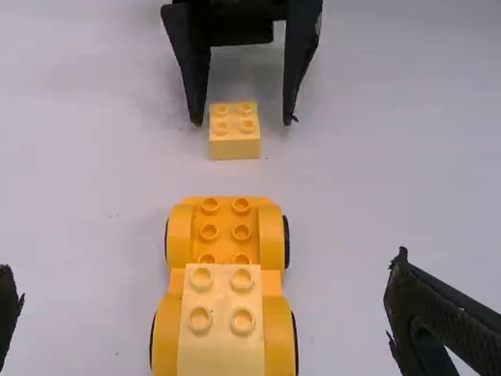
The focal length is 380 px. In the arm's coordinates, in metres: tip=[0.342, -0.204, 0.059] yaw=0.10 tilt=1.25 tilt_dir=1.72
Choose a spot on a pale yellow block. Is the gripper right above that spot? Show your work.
Pale yellow block: at (220, 318)
Going straight down, the gripper lands at: (226, 358)
Gap right in the image ≈ -0.002 m
Gap up in the image ≈ 0.014 m
Image right, in the arm's axes = (cos(yaw), sin(yaw)) = (cos(0.10), sin(0.10)) = (0.995, 0.100)
Image up, in the arm's axes = (-sin(yaw), cos(yaw)) = (-0.100, 0.995)
Move = gap right × image right + gap up × image up = -0.002 × (0.995, 0.100) + 0.014 × (-0.100, 0.995) = (-0.003, 0.014) m
Goal = tip + move = (0.342, -0.204) + (-0.003, 0.014) = (0.339, -0.190) m
Length of the move = √((-0.003)² + 0.014²) = 0.014 m
Lined up (within 0.02 m)? 0.014 < 0.02, so yes
